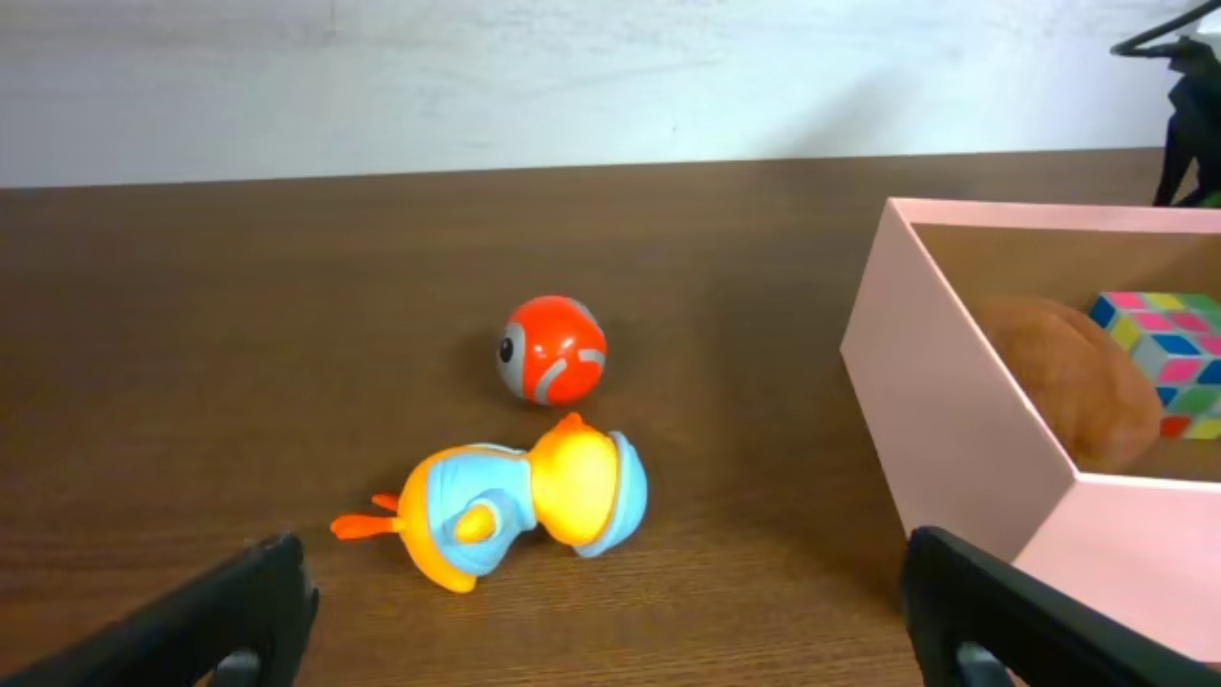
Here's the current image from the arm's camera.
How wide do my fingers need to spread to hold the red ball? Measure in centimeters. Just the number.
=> 5.4
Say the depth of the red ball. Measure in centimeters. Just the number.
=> 31.1
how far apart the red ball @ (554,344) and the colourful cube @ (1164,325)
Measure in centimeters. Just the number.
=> 30.9
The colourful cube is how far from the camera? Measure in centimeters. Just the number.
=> 31.0
